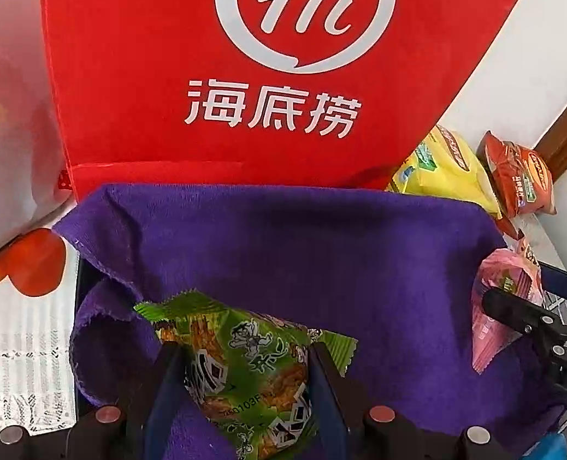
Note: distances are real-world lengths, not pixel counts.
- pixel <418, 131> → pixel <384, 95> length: 0.044 m
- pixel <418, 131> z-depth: 0.205 m
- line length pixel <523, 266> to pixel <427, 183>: 0.127 m
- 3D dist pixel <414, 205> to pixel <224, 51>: 0.185 m
